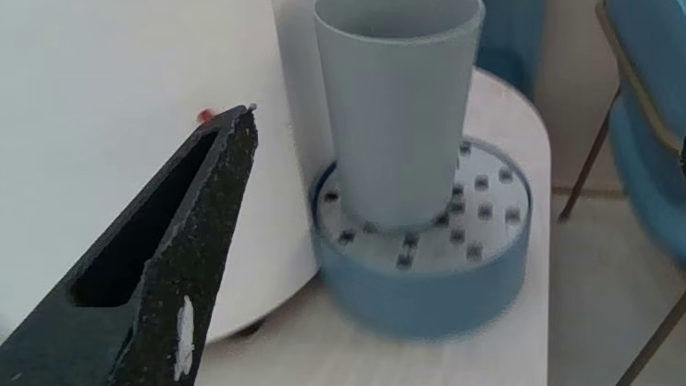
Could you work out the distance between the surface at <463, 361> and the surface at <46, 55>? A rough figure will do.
233mm

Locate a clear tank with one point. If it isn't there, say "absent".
absent

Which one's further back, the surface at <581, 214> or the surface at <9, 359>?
The surface at <581, 214>

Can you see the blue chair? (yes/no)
Yes

